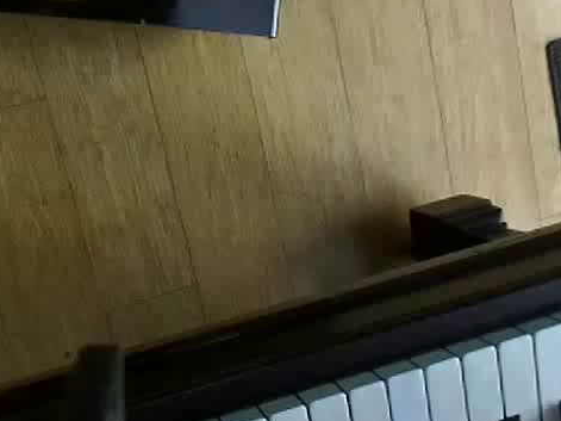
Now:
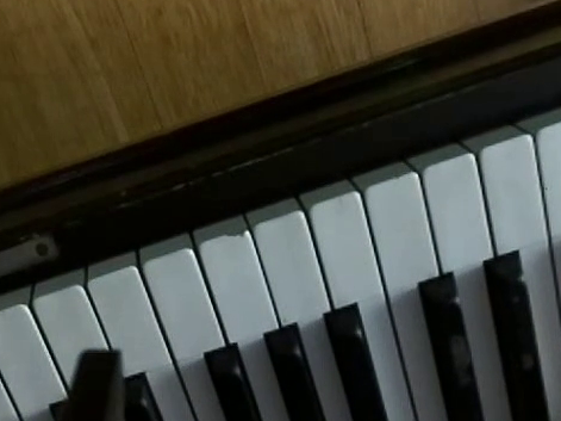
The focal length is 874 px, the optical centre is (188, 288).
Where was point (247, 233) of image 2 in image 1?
out of view
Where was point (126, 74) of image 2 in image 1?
out of view
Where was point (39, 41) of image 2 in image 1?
out of view
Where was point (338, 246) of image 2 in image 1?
out of view
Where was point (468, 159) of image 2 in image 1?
out of view
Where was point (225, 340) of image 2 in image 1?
out of view
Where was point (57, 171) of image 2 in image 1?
out of view
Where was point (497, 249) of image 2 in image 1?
out of view
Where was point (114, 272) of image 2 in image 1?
out of view
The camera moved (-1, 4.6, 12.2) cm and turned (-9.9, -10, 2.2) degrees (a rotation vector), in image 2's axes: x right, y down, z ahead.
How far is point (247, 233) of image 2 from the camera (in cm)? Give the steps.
Match in image 1: out of view, so can't triangulate
Depth by eye ≈ 35.1 cm
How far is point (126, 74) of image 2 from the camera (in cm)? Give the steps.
Match in image 1: out of view, so can't triangulate
Depth by eye ≈ 107.8 cm
